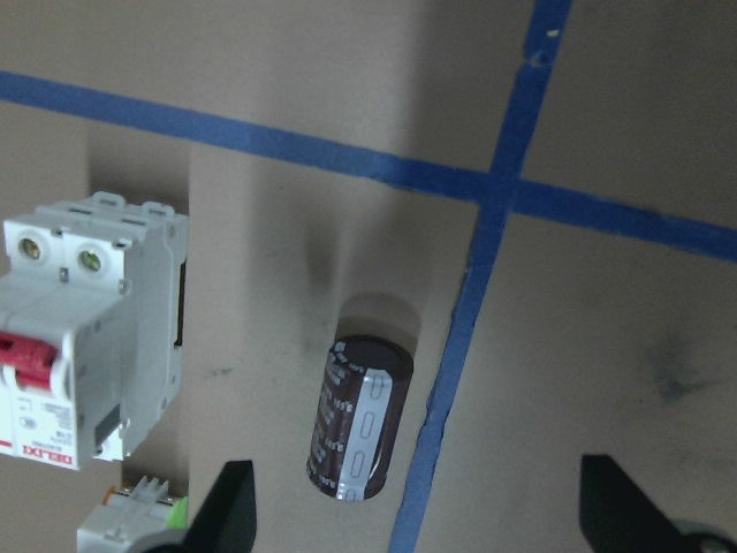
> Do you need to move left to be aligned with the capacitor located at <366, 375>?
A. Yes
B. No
A
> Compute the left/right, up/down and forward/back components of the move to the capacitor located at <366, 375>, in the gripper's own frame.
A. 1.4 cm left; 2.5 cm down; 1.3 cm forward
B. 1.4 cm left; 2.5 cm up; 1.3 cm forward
B
